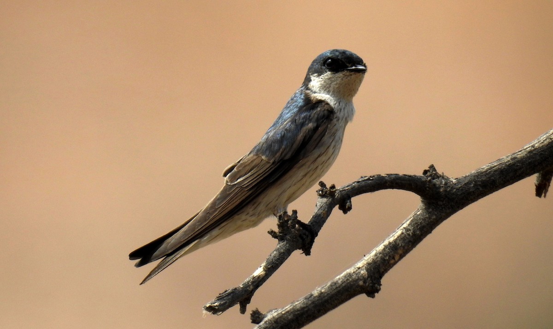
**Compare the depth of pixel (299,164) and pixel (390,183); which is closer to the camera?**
Pixel (390,183)

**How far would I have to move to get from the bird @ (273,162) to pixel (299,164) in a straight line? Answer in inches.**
0.4 inches

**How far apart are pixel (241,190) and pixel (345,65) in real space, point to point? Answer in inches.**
2.9 inches

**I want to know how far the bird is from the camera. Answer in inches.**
13.3 inches

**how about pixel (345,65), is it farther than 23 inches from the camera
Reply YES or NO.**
NO

